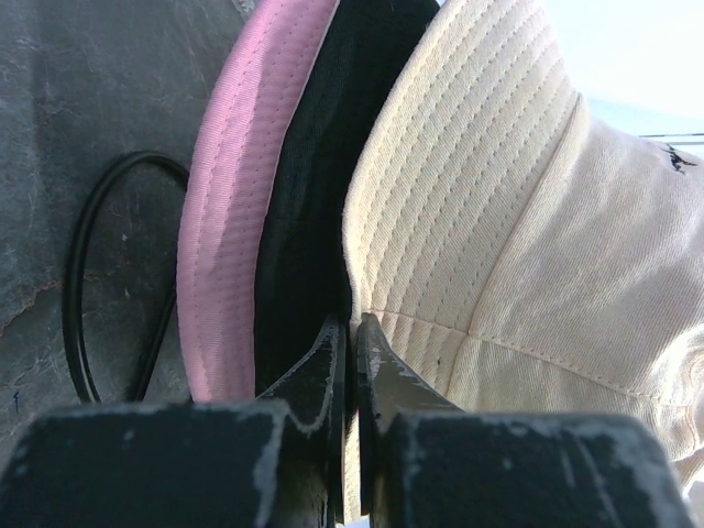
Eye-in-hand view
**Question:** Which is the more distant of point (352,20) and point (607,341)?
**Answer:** Point (607,341), by depth.

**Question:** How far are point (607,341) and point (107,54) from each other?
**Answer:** About 243 millimetres, straight-line.

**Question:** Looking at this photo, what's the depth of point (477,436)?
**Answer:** It's about 33 millimetres away.

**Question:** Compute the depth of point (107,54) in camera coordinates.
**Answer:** About 172 millimetres.

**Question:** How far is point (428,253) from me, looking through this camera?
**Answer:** Estimated at 188 millimetres.

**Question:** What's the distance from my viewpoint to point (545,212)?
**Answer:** Somewhere near 198 millimetres.

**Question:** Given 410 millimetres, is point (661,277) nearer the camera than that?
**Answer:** Yes.

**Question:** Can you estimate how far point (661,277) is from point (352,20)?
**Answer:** Approximately 170 millimetres.

